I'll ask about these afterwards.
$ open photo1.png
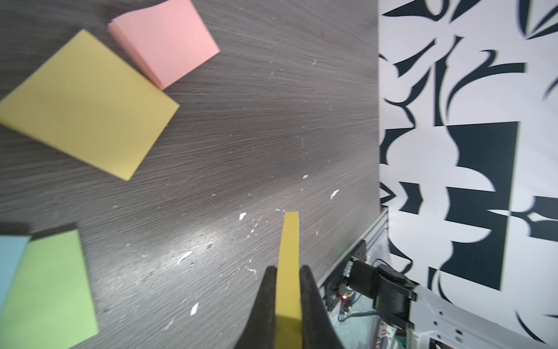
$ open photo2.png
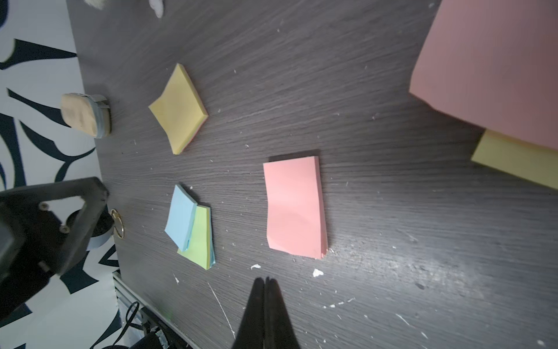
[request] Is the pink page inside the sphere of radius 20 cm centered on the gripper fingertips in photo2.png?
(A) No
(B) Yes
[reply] (B)
